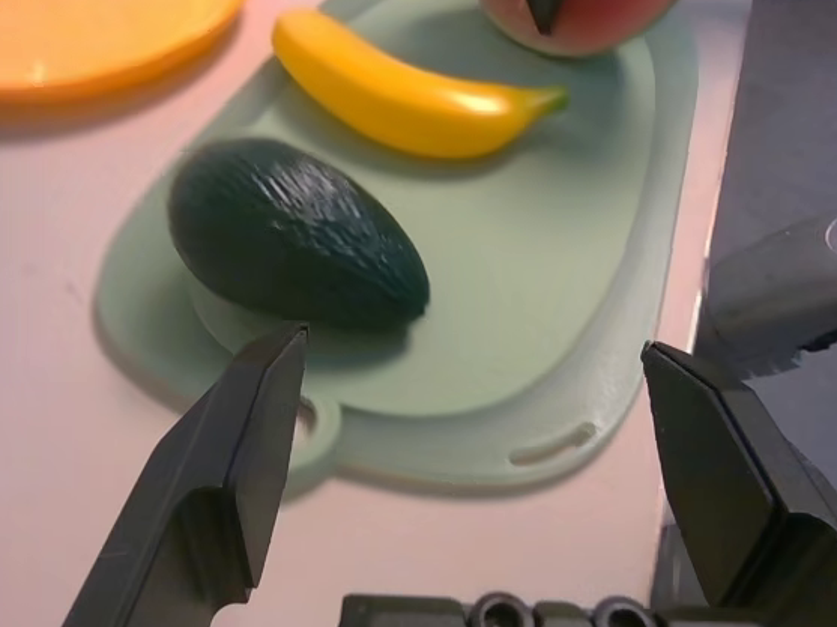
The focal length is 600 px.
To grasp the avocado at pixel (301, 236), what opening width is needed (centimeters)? About 5.2 cm.
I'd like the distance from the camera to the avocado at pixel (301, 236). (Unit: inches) Looks like 7.0 in.
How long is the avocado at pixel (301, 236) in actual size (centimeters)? Somewhere around 9.1 cm.
